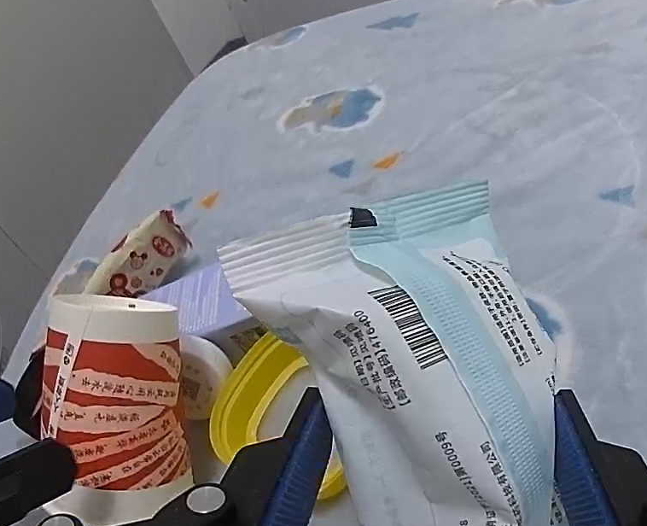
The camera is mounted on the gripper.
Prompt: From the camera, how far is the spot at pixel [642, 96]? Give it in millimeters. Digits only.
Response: 252

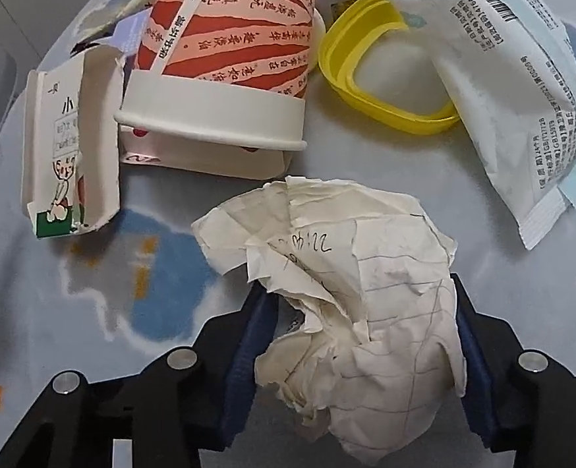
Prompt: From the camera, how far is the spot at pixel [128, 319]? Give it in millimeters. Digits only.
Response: 153

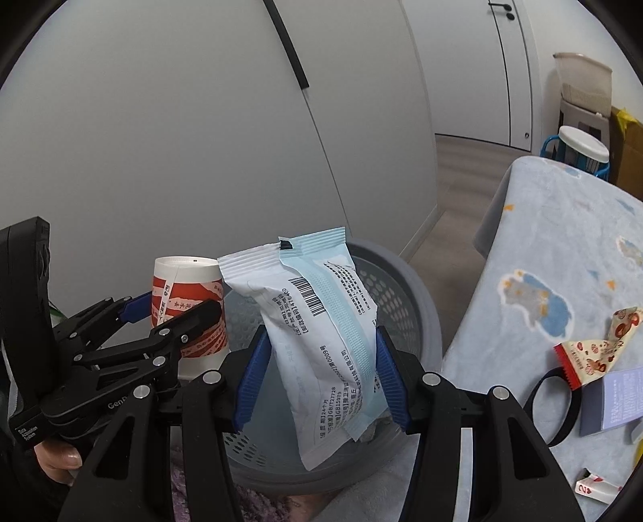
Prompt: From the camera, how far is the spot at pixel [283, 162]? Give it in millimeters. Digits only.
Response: 377

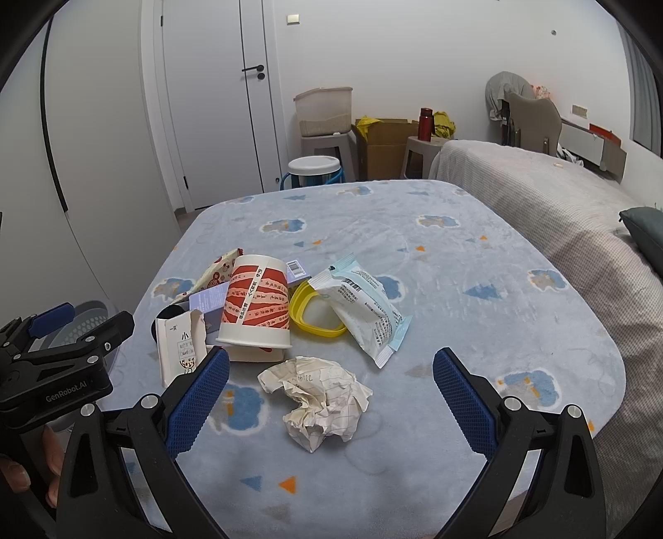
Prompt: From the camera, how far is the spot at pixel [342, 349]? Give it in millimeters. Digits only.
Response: 250

